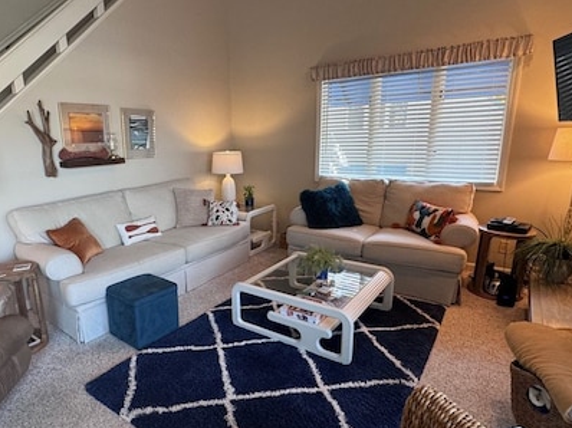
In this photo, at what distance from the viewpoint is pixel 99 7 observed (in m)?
3.08

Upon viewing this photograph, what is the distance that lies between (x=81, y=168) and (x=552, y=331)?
11.5ft

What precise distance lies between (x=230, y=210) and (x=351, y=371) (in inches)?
83.0

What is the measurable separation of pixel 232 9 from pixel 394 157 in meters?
2.68

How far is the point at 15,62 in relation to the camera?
2.51 metres

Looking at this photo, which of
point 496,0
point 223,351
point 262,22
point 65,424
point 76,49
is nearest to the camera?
point 65,424

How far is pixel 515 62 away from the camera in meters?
3.49

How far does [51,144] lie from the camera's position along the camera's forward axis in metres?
2.81

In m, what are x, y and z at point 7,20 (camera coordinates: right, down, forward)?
(-2.90, -2.01, 3.36)

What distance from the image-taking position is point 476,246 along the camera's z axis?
3.76m

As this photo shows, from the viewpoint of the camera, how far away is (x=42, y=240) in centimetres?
254

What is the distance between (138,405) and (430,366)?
5.58 feet

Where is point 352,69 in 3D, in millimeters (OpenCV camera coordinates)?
(628, -1478, 3959)

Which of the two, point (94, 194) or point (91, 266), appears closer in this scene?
point (91, 266)

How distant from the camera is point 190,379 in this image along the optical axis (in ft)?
6.52

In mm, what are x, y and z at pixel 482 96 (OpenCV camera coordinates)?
(1681, -1031, 3624)

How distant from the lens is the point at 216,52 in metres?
4.48

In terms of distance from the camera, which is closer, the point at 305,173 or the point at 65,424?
the point at 65,424

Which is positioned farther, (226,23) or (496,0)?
(226,23)

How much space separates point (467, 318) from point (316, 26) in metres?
3.21

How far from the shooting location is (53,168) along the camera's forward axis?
2.85 m

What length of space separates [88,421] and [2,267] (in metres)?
1.23

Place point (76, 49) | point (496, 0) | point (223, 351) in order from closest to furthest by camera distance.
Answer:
point (223, 351)
point (76, 49)
point (496, 0)
